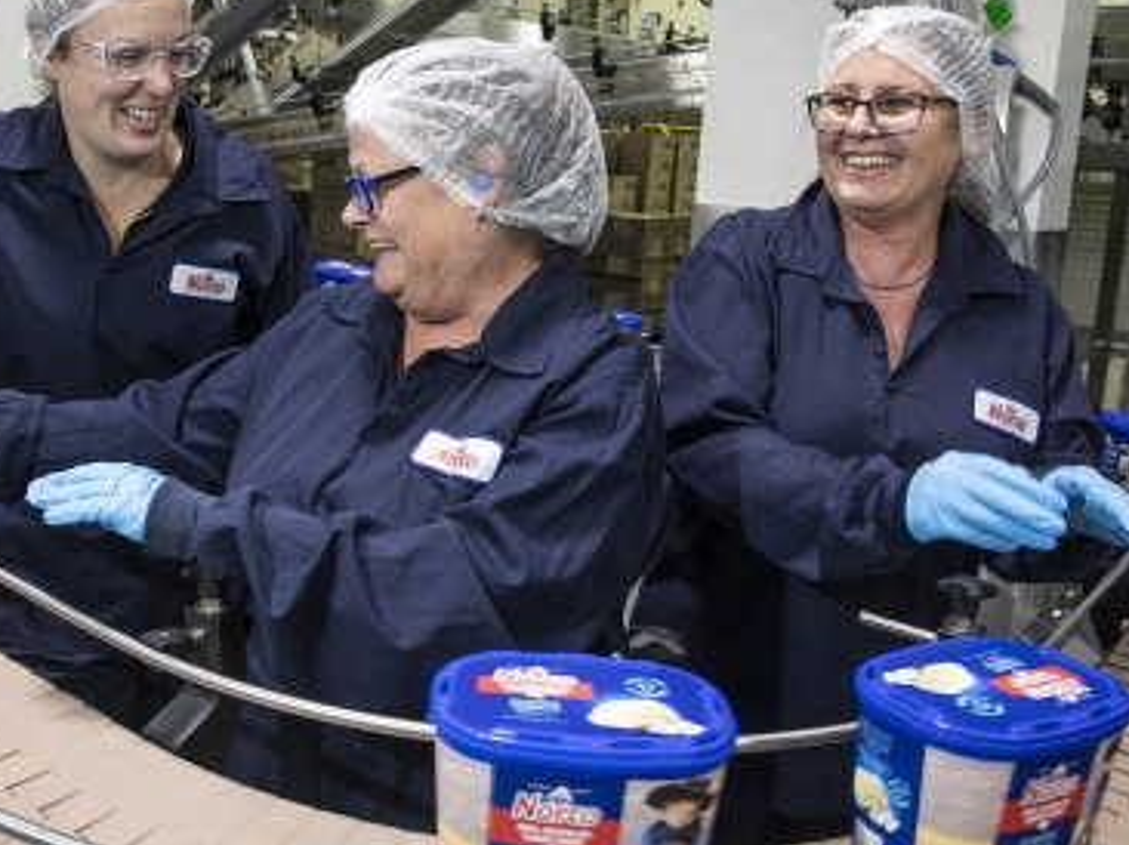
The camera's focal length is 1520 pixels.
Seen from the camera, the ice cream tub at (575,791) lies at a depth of 95 cm.
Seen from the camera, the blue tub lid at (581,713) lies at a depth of 100 cm.
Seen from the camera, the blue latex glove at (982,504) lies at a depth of 137 cm.
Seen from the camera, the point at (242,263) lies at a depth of 199 cm.
